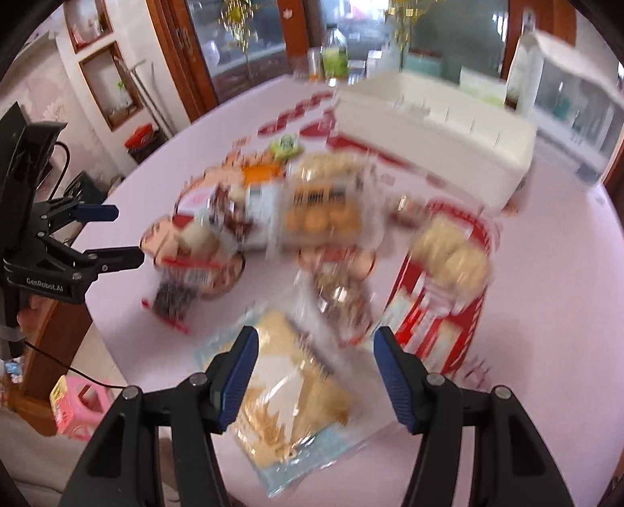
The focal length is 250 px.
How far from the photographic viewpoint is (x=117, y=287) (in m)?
0.270

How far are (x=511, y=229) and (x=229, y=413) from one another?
0.351m

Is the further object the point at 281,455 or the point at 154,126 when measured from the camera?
the point at 154,126

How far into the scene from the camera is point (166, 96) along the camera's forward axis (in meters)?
1.106

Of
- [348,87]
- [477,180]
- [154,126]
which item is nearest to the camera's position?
[477,180]

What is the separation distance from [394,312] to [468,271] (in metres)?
0.080

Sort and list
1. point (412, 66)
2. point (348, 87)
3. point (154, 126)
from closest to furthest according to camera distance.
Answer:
point (348, 87) → point (412, 66) → point (154, 126)

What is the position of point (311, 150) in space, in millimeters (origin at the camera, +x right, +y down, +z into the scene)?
(-1, -167, 372)

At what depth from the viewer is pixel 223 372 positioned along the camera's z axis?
78 millimetres

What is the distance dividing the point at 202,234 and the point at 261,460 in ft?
0.808

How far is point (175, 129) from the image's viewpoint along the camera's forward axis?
1.307m

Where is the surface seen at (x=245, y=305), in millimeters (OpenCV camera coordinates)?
(-66, 51, 232)

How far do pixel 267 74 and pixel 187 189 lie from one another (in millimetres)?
1631

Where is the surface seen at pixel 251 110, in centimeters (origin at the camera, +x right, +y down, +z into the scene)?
(-15.4, -36.6, 53.3)

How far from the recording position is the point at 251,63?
1270 millimetres

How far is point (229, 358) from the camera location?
0.087 metres

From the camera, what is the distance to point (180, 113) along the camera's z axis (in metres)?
1.193

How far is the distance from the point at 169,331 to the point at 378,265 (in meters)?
0.234

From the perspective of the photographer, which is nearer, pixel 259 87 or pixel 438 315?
pixel 438 315

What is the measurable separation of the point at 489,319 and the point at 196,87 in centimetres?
149.2

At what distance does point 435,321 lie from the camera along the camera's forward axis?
0.186 m

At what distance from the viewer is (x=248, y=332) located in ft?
0.352

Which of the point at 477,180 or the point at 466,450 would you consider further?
the point at 477,180
